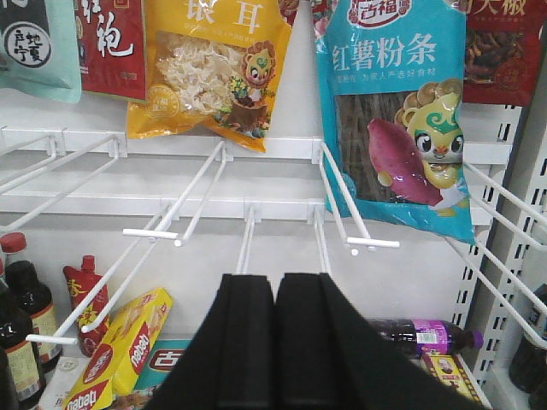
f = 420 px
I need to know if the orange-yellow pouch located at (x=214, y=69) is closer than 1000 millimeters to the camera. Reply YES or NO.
YES
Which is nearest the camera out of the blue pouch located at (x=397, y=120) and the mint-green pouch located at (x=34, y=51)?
mint-green pouch
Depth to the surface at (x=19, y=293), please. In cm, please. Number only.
61
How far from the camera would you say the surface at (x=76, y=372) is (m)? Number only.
0.64
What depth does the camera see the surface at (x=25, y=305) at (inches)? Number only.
24
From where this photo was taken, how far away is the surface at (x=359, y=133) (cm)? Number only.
52
